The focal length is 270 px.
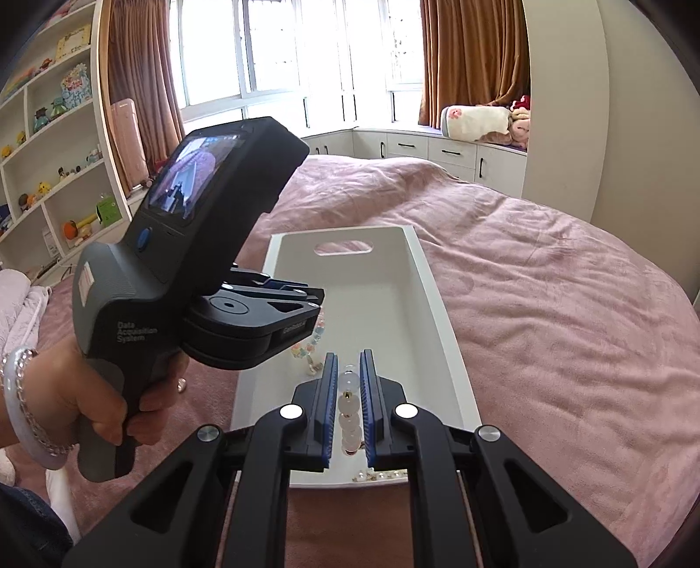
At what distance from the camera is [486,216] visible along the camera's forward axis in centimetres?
59.6

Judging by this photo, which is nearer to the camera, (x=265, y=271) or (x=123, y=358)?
(x=123, y=358)

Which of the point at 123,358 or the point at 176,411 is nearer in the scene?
the point at 123,358

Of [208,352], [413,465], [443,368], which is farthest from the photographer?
[443,368]

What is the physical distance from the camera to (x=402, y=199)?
2.124 feet

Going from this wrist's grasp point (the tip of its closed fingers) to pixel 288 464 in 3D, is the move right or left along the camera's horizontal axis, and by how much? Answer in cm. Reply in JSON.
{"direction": "left", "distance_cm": 1.8}

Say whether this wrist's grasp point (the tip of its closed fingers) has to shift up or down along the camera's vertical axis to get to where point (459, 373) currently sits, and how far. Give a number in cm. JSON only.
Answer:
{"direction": "down", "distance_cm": 2.9}

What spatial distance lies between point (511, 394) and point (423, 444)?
0.878 ft

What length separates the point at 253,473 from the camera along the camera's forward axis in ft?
0.16

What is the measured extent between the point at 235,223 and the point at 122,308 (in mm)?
52

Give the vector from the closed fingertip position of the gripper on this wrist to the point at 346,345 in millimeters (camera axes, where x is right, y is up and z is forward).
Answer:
(-5, -33, 205)

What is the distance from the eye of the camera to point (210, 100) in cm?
154.0

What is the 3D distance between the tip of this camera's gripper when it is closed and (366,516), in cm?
18.5

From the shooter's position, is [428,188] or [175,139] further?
[175,139]

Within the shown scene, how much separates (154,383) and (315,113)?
9.589 feet

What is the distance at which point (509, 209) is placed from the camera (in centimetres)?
62.6

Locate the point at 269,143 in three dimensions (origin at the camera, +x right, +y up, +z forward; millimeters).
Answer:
(-31, 57, 90)

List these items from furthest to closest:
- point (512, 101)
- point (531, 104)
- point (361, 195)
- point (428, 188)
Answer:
point (512, 101) → point (531, 104) → point (428, 188) → point (361, 195)

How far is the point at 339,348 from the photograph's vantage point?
13.05 inches

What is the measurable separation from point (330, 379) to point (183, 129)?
7.088 feet

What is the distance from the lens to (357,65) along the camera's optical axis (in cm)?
215.3

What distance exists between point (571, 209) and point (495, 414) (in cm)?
120.9

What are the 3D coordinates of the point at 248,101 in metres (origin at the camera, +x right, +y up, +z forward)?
(-0.872, 1.629, 1.772)

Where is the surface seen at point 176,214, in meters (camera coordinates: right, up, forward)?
(-0.067, 0.029, 0.085)

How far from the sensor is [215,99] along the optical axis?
1.57 m

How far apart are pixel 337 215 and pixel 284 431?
523 mm

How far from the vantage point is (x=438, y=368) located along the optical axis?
22.6 centimetres
